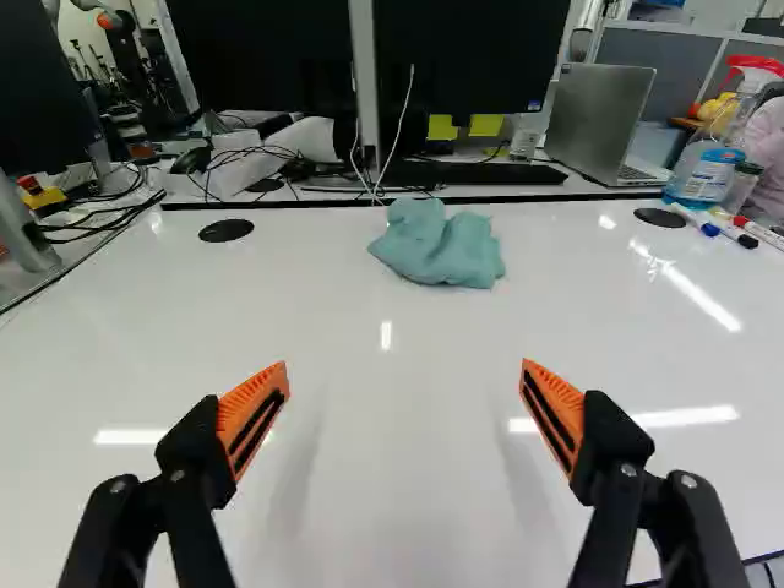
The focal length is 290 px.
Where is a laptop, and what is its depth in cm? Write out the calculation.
Position in the image: (602, 121)
Opposite edges: (603, 64), (603, 185)
Span in the image = 185 - 64 = 121 px
Actual span ~ 26.3 cm
Distance from the camera = focal length * actual span / span in the image = 290 * 26.3 / 121 = 63.0 cm
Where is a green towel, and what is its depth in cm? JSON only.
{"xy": [444, 245], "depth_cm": 43.0}
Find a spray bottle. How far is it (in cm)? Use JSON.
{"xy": [712, 167], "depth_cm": 55.6}
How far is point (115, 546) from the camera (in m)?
0.09
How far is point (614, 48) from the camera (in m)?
1.44
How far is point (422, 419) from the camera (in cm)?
24.4
